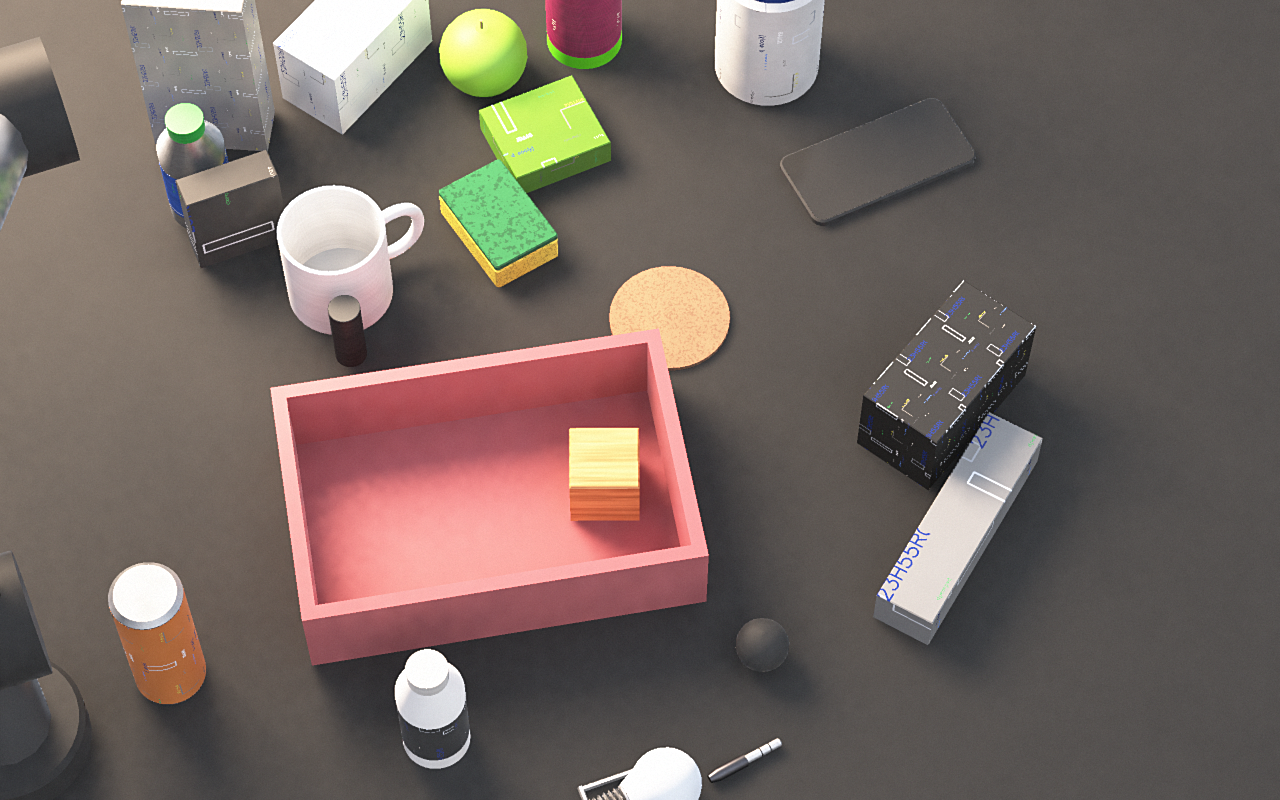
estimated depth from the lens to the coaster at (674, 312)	2.29 m
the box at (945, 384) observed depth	2.17 m
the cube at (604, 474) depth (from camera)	2.15 m
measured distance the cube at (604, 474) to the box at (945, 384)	0.27 m
